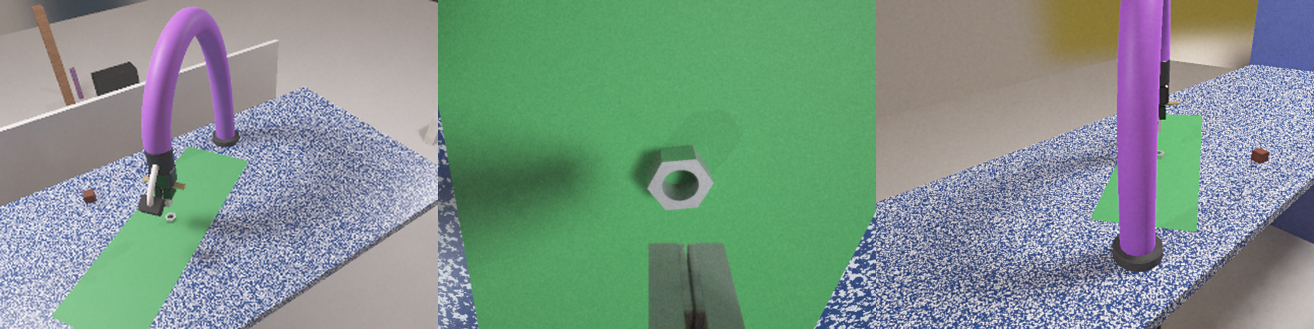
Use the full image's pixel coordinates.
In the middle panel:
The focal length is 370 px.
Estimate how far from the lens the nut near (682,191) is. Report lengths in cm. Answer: 17.4 cm
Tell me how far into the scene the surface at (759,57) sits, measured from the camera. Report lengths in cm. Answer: 15.0 cm
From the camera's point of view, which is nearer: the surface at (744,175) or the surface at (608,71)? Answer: The surface at (608,71)
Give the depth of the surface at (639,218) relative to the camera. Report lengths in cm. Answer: 18.9 cm
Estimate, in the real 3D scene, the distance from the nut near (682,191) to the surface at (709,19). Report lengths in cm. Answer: 7.6 cm
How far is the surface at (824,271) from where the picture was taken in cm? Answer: 21.4 cm
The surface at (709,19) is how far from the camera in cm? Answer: 14.1 cm
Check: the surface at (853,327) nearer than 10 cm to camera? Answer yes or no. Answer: No
